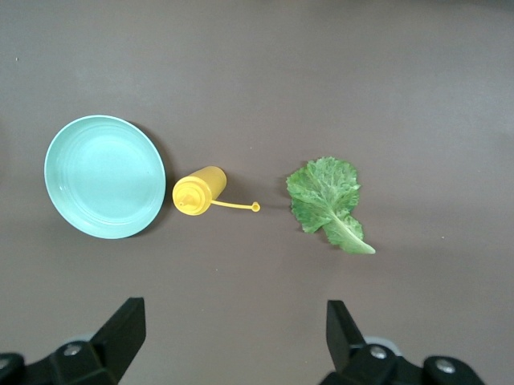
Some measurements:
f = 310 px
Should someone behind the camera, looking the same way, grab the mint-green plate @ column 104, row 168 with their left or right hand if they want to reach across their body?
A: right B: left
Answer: A
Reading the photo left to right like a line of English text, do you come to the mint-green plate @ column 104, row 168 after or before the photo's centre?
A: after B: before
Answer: B
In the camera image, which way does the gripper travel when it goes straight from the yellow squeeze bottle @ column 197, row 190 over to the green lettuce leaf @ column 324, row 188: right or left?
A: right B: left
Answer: A
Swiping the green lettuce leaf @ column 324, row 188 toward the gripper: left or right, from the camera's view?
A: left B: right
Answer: A
